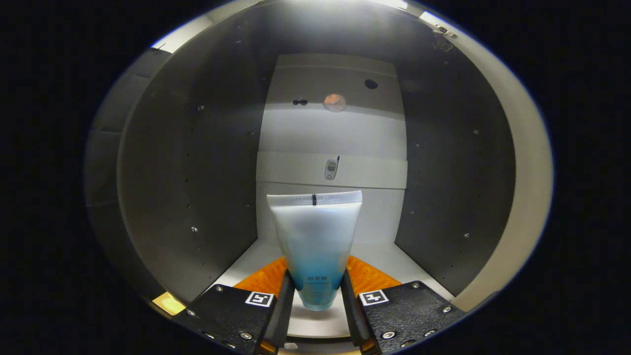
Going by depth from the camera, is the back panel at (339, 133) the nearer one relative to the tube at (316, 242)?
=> No.
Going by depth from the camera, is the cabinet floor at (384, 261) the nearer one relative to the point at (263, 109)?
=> Yes.
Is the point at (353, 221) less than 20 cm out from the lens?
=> Yes.
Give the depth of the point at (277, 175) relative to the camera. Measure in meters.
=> It's roughly 0.327 m from the lens.
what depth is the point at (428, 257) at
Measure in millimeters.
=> Somewhere near 206 mm.
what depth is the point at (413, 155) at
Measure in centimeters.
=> It's roughly 30.4 cm from the lens.
